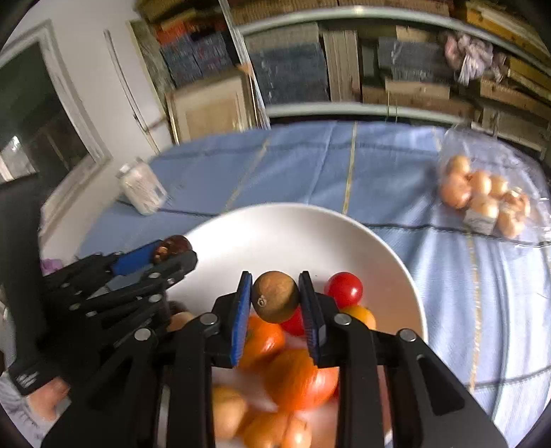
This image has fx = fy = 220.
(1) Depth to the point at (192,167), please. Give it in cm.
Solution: 41 cm.
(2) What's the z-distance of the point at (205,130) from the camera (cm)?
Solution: It's roughly 121 cm from the lens.
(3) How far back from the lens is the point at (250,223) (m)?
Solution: Somewhere near 0.23 m.
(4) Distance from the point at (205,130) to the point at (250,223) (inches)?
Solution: Somewhere around 48 in.
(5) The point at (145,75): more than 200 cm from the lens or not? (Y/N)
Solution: N
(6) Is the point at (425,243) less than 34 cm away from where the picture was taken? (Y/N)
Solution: Y
